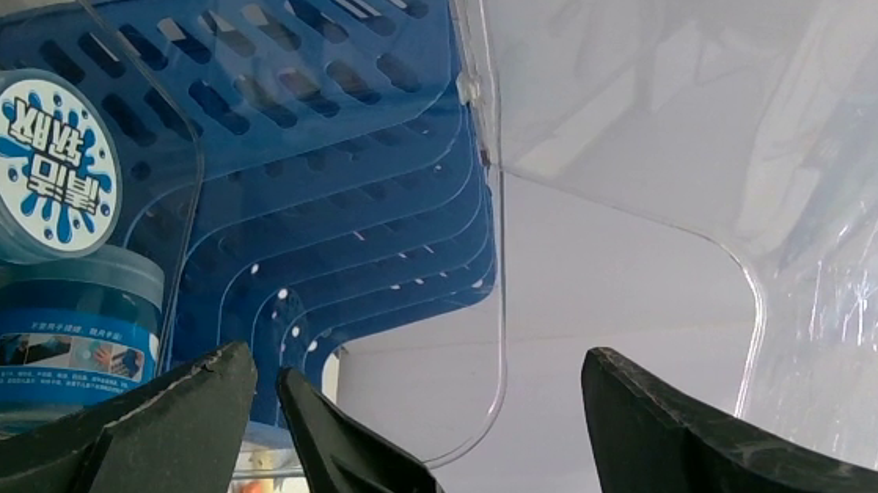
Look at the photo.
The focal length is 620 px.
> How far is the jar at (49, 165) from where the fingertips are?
5.9 in.
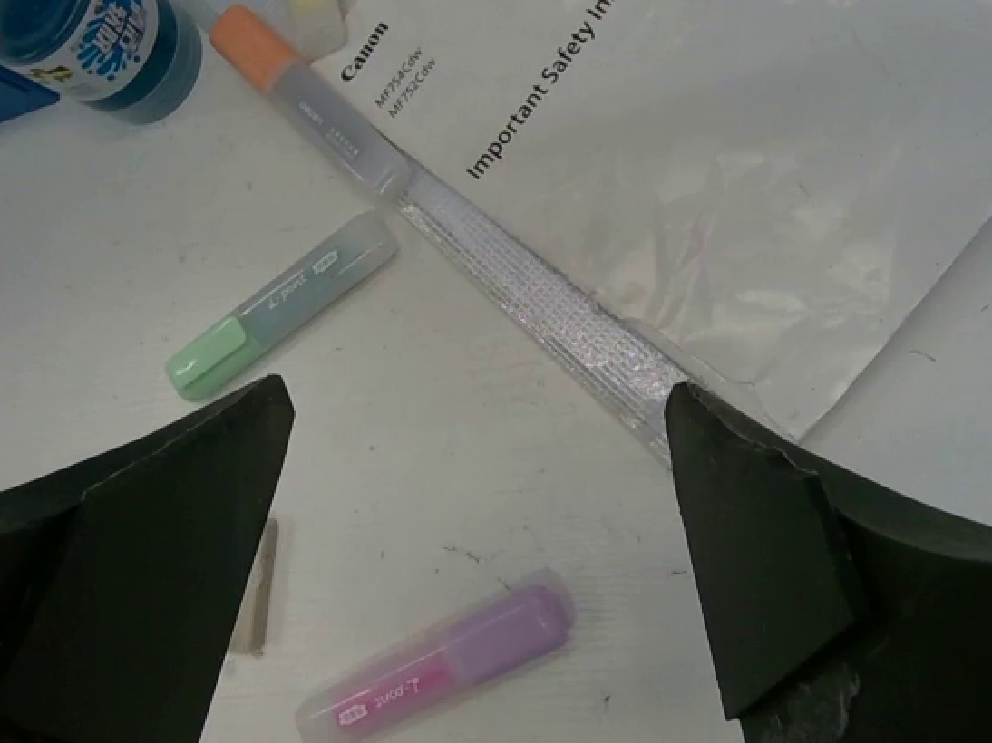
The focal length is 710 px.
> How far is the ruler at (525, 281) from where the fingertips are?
5.6 in.
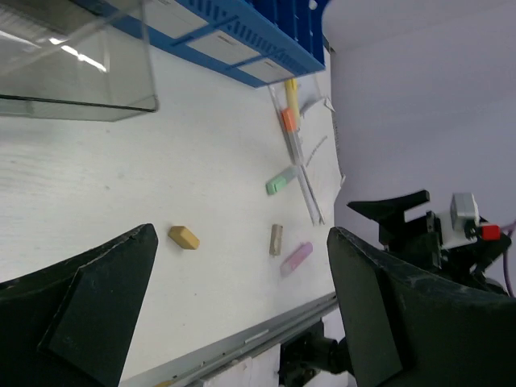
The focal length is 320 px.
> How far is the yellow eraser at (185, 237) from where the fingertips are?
8.8 in.
